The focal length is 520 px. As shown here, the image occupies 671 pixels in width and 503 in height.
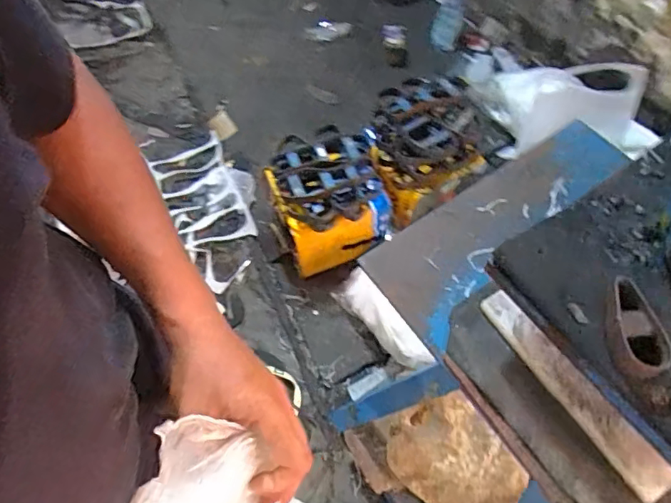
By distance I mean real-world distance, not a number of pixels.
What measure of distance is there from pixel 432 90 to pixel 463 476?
0.845 metres

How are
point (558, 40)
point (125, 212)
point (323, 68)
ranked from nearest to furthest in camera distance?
1. point (125, 212)
2. point (558, 40)
3. point (323, 68)

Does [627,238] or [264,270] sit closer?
[627,238]

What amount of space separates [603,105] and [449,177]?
44.3 cm

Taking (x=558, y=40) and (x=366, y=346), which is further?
(x=558, y=40)

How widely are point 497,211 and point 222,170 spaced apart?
1012 millimetres

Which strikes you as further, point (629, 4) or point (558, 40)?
point (558, 40)

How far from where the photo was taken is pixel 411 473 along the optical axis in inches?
42.13

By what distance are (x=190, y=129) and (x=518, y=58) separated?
115.9 cm

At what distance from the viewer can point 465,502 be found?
3.429 feet

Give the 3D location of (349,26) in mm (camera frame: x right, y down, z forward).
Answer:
(51, -807, 1795)

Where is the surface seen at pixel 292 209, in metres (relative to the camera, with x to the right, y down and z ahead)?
(-0.103, -0.101, 1.228)

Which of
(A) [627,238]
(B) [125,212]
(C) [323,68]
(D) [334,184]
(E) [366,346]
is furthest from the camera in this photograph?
(C) [323,68]

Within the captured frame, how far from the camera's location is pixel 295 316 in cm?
140.5

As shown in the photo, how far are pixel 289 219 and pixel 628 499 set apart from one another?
88.3 cm

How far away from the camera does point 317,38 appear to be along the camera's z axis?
1.840 meters

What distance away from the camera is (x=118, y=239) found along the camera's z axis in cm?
38.3

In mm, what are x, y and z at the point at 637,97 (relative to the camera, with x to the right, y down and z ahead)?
(746, -380, 1256)

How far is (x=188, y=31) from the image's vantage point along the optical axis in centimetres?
186.9

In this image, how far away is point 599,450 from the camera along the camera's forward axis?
0.518 m

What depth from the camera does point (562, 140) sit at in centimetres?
71.9

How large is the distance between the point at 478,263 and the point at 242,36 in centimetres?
158.0

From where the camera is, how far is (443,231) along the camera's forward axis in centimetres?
66.1
